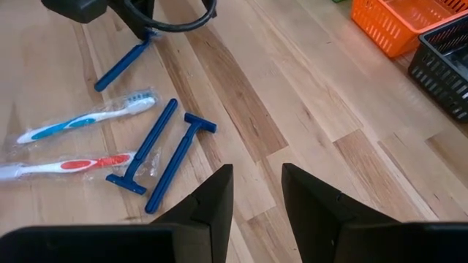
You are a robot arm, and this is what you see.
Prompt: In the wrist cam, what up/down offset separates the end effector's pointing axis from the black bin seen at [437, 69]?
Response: Offset is 29 mm up.

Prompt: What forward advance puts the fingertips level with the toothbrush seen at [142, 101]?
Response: That'd be 180 mm.

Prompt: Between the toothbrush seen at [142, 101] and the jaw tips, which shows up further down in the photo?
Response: In the photo, the jaw tips appear further down.

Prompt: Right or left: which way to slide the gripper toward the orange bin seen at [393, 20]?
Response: Easy: right.

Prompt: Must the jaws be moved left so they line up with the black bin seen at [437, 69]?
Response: No.

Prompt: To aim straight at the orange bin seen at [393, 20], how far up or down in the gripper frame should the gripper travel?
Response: 80 mm up in the wrist view.

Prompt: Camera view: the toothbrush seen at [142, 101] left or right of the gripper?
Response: Left, as far as I can tell.

